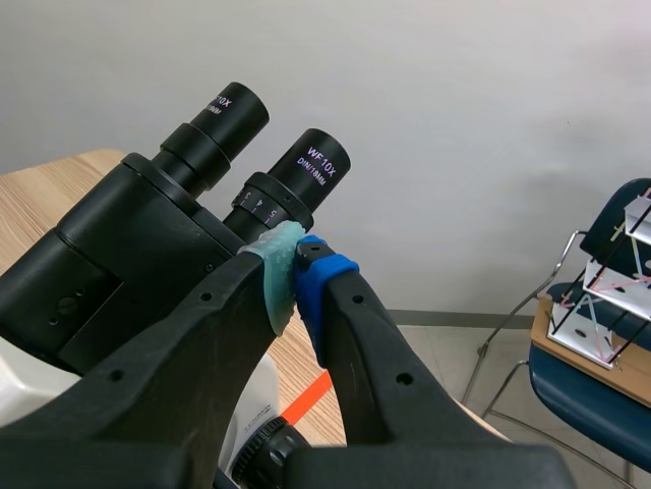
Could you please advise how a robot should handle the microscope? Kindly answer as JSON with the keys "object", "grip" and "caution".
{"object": "microscope", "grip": "hold it firmly by its sturdy body and support the base", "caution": "avoid touching the lenses or lifting it by the eyepieces"}
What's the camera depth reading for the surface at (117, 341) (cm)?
~14.5 cm
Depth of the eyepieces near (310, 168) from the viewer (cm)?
~18.4 cm
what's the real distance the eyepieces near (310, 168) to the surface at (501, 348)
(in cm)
~155.3 cm
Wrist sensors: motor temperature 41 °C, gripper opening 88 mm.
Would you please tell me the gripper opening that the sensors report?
The reported gripper opening is 88 mm.
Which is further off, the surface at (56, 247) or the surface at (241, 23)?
The surface at (241, 23)
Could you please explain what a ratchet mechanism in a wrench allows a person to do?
It lets a person keep turning a fastener in one direction by swinging the handle back and forth without removing the wrench.
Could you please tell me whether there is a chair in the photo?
Yes, there is a chair on the right side of the photo.
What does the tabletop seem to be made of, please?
The tabletop seems to be made of wood or a wood-look laminate.
